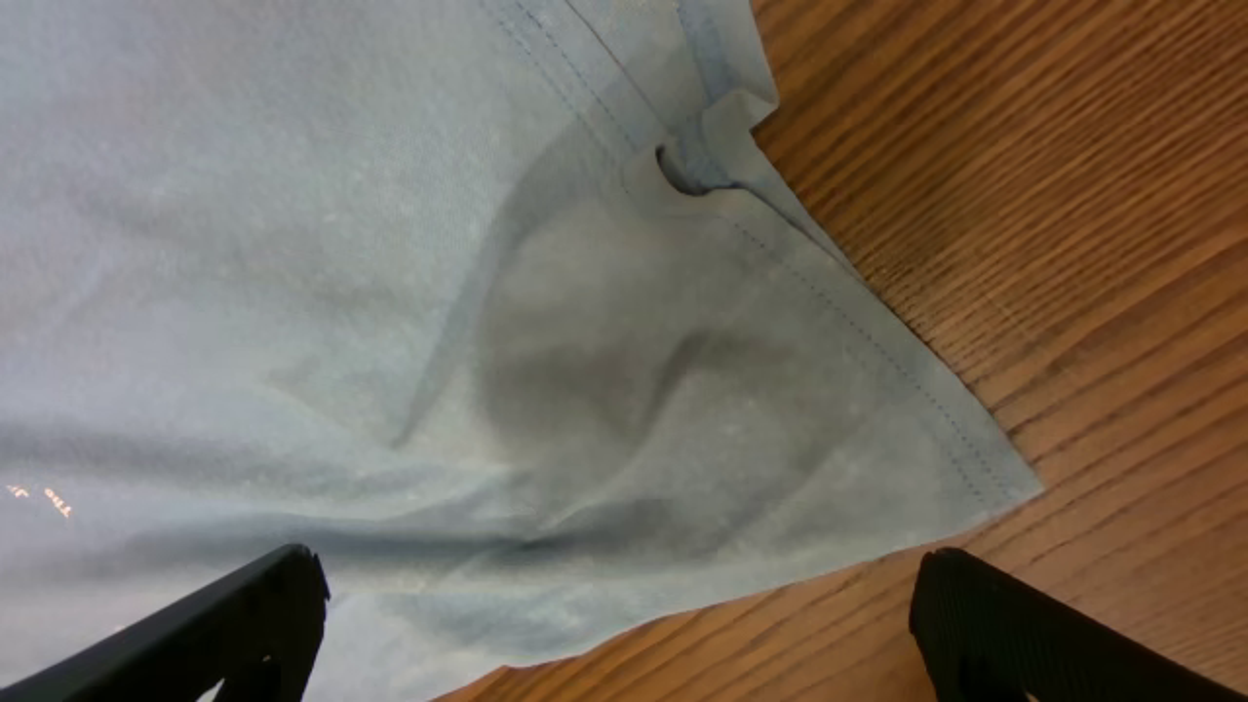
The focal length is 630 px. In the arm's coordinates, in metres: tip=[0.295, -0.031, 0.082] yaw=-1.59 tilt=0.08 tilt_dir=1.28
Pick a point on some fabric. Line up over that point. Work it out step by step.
Fabric: pixel (396, 342)
Going straight down, the gripper lands at: (646, 344)
Error right in the picture: about -0.073 m
Error up in the picture: about -0.002 m
Picture right, in the arm's axes = (cos(yaw), sin(yaw)) = (cos(-1.59), sin(-1.59)) = (-0.019, -1.000)
Picture up, in the arm's axes = (-sin(yaw), cos(yaw)) = (1.000, -0.019)
Move = error right * picture right + error up * picture up = -0.073 * (-0.019, -1.000) + (-0.002) * (1.000, -0.019) = (-0.001, 0.073) m
Target = tip + move = (0.295, -0.031) + (-0.001, 0.073) = (0.294, 0.042) m
Distance to move = sqrt((-0.001)^2 + 0.073^2) = 0.073 m
Lined up before the move (within 0.02 m)? 0.073 >= 0.02, so no
